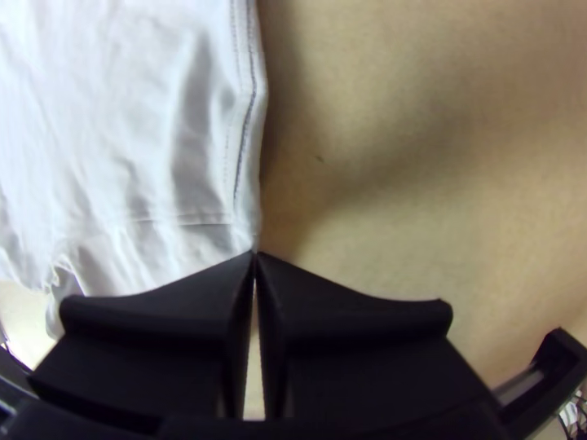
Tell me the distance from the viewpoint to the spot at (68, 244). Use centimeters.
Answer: 15cm
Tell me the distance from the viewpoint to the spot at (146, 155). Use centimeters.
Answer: 13cm
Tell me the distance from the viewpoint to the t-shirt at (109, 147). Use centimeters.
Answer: 14cm
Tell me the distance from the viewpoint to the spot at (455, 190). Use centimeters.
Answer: 12cm
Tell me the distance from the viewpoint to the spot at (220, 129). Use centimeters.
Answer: 12cm
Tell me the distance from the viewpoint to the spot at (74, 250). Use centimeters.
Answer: 15cm
